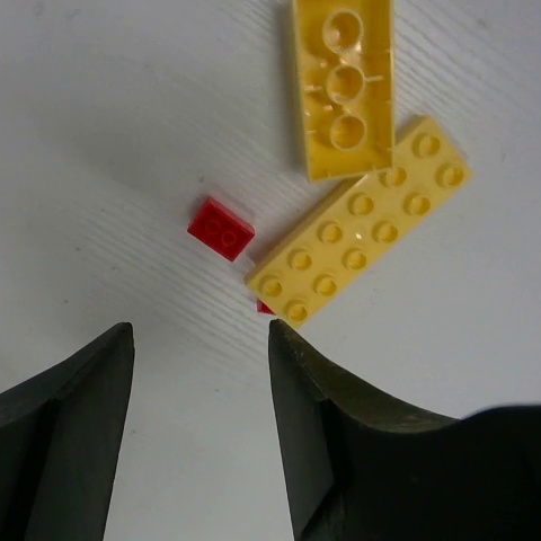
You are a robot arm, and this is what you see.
**Question:** To place a cup beside the yellow lego located at [367, 213] on the side away from the red lego located at [215, 224], should it go right or left of the yellow lego located at [367, 213] in the image?
**Answer:** Right.

**Question:** In the camera's image, would moving the red lego located at [215, 224] straight to the left head it toward the yellow lego located at [367, 213]?
**Answer:** No.

**Question:** Would the claim that the red lego located at [215, 224] is smaller than the yellow lego located at [367, 213] be incorrect for the real objects?
**Answer:** No.

